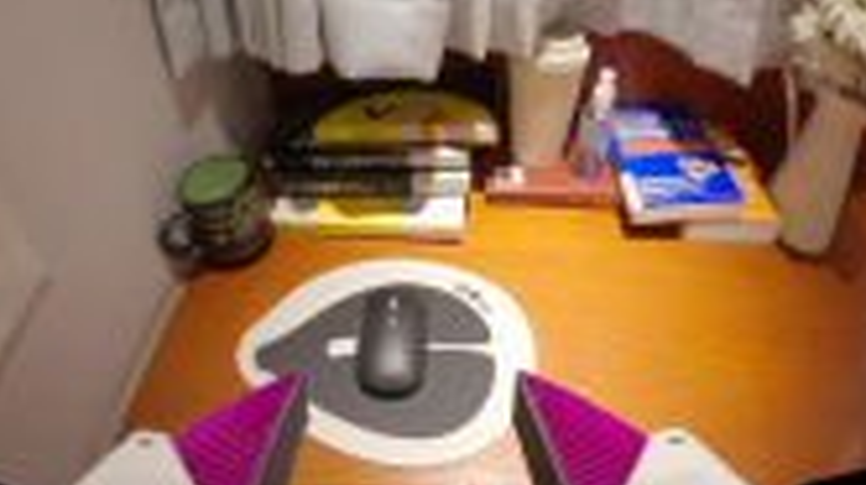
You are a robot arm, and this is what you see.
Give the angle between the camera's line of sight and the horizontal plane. Approximately 46 deg.
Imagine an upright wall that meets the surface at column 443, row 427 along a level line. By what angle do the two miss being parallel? Approximately 90 deg.
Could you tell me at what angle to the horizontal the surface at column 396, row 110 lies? Approximately 3 deg.
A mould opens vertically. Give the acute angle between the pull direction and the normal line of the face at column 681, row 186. Approximately 7 deg.
